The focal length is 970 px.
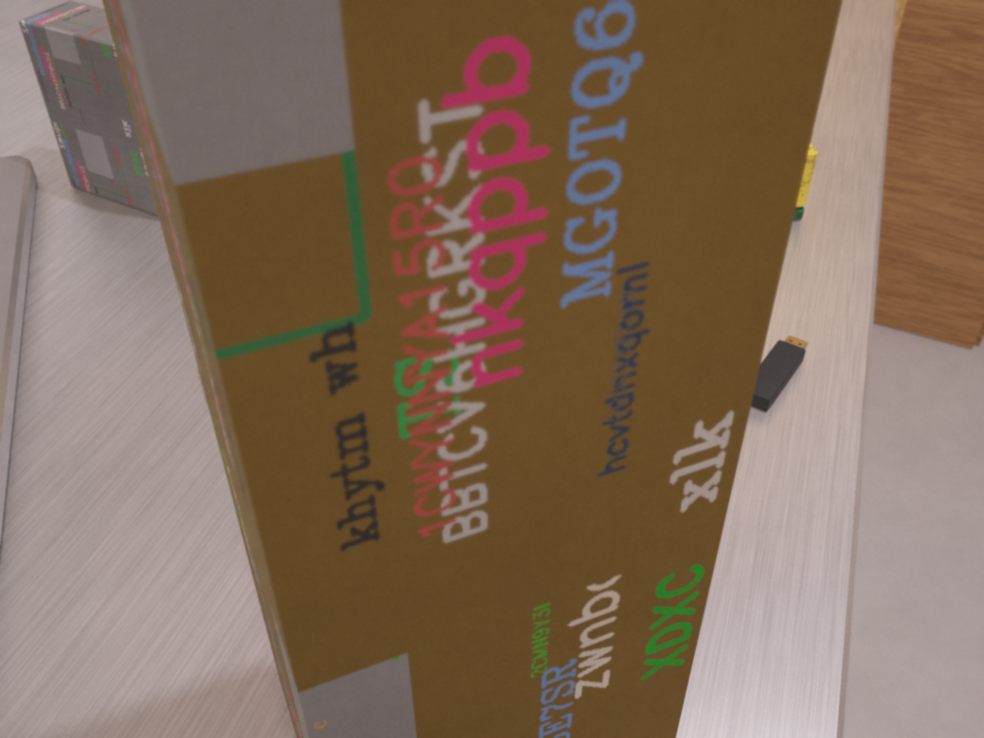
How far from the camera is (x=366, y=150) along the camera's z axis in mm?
93

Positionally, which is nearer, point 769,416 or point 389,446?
point 389,446

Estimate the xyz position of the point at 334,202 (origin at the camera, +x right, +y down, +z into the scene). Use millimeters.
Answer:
(-15, -16, 95)

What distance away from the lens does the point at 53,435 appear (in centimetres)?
33.9

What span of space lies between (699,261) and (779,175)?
14 mm

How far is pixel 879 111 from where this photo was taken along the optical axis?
53.3 centimetres

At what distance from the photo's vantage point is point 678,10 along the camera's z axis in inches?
3.84

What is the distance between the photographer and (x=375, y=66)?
88mm

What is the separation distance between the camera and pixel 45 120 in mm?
529

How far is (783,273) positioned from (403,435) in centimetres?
32.8

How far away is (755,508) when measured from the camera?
31.1 cm

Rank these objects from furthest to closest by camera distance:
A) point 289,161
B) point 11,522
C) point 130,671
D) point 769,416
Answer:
point 769,416
point 11,522
point 130,671
point 289,161

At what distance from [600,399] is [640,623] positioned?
5.8 centimetres

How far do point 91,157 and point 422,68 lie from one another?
0.408 metres

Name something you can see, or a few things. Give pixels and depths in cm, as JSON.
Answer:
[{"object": "plug", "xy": [777, 371], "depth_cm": 35.4}]

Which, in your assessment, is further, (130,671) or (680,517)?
(130,671)

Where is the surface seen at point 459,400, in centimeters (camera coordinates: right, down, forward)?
(-0.4, 0.4, 11.8)

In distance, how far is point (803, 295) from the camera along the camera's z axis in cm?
40.1
